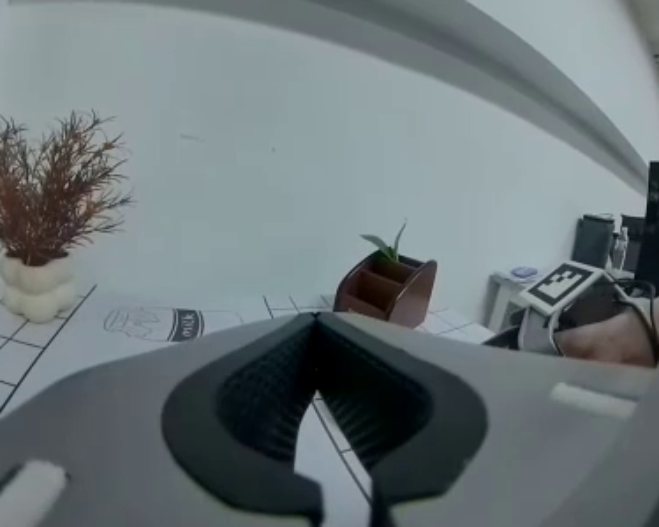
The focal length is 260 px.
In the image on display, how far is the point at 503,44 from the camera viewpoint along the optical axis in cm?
49.8

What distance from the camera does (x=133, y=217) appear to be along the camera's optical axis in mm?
443

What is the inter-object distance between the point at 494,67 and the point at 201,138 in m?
0.869

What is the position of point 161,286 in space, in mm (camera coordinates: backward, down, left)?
(-507, 62, 345)

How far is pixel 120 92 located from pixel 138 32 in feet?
0.422

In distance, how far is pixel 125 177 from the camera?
0.411 metres

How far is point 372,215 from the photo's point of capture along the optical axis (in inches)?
24.35

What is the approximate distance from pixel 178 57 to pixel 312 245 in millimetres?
483

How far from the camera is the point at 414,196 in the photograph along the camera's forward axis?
0.645 m

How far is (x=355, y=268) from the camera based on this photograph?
449 mm

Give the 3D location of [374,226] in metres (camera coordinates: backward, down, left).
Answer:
(-0.630, -0.086, -0.108)

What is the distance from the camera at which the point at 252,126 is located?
45.8cm

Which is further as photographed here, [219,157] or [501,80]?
[501,80]

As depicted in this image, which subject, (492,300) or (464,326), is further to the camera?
(492,300)

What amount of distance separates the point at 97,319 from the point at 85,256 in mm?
234

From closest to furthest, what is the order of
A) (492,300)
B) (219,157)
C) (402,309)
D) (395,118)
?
(402,309), (219,157), (395,118), (492,300)

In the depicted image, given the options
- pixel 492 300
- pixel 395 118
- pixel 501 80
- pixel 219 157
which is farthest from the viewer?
pixel 492 300

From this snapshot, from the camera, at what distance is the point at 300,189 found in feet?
1.760

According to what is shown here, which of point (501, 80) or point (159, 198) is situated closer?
point (159, 198)

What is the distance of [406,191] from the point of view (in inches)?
24.78

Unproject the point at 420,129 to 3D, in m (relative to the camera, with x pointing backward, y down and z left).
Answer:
(-0.586, -0.324, -0.233)

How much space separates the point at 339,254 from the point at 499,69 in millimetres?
774

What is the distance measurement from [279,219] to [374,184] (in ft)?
0.772
